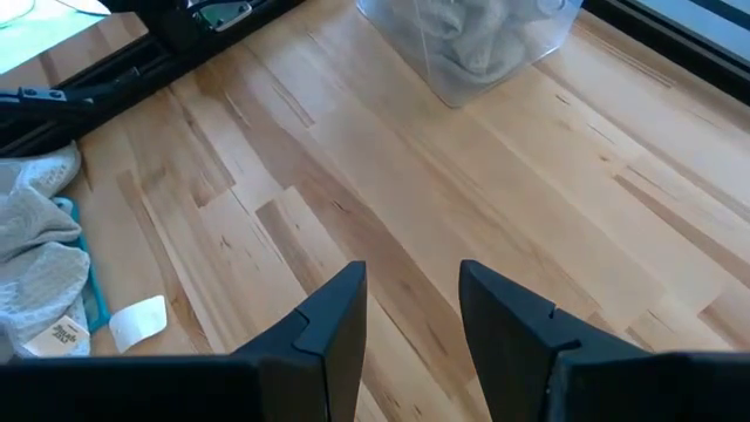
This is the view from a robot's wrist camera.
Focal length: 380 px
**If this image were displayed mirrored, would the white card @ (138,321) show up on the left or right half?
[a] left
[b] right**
b

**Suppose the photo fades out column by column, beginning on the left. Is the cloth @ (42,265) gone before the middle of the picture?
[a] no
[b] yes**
b

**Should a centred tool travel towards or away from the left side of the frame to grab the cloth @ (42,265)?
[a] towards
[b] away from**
a

